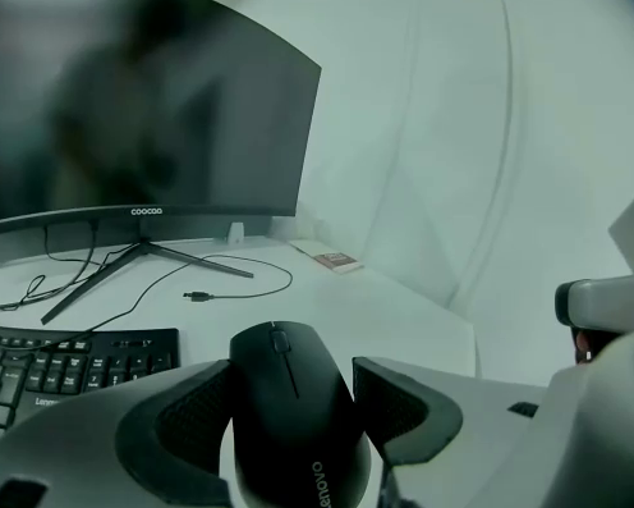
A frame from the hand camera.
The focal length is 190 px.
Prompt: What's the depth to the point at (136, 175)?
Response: 17.4 centimetres or so.

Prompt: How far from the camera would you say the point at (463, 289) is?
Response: The point at (463, 289) sits about 43.3 centimetres away.

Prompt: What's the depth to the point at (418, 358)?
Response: The camera is 25.6 centimetres from the point at (418, 358).

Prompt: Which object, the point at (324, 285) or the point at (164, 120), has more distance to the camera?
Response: I'd go with the point at (324, 285).

